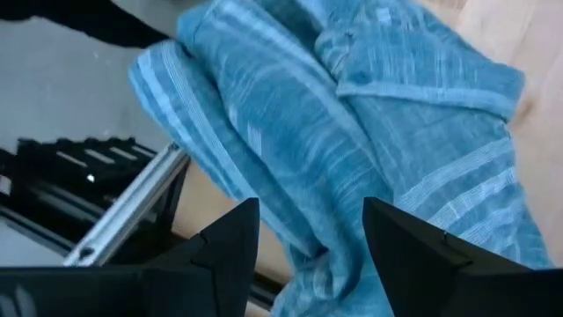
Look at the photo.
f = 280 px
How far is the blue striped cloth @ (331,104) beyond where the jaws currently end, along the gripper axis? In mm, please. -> 66 millimeters
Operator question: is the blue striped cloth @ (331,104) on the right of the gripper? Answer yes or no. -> Yes
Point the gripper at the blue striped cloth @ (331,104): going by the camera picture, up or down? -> Up
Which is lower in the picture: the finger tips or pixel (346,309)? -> Pixel (346,309)
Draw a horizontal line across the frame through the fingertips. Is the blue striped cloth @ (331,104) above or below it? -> Above
